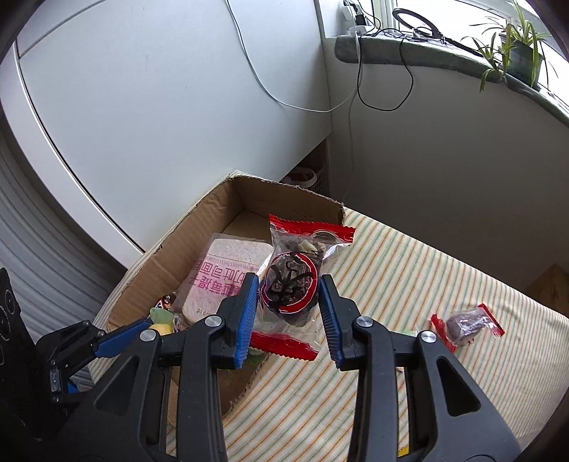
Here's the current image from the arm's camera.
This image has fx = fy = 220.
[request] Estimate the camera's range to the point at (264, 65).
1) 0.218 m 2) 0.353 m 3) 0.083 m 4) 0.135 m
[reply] 2
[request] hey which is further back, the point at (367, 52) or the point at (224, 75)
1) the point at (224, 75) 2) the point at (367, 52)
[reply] 2
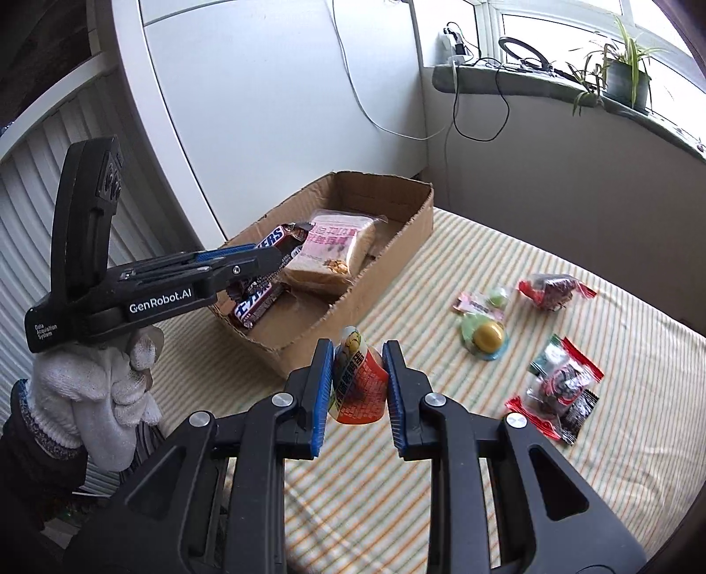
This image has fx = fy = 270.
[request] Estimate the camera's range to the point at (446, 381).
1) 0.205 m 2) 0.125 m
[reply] 1
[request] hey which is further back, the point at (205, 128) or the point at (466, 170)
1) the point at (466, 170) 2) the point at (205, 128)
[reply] 1
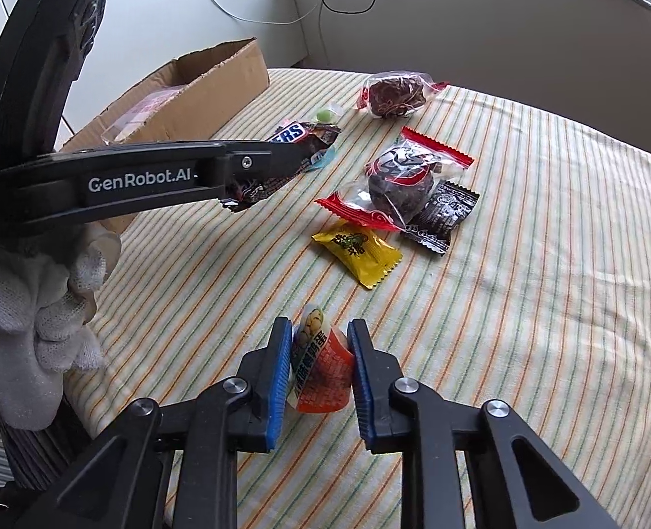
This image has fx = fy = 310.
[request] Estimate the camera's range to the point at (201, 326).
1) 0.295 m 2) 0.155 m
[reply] 2
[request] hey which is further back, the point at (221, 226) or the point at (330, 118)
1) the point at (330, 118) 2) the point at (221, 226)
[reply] 1
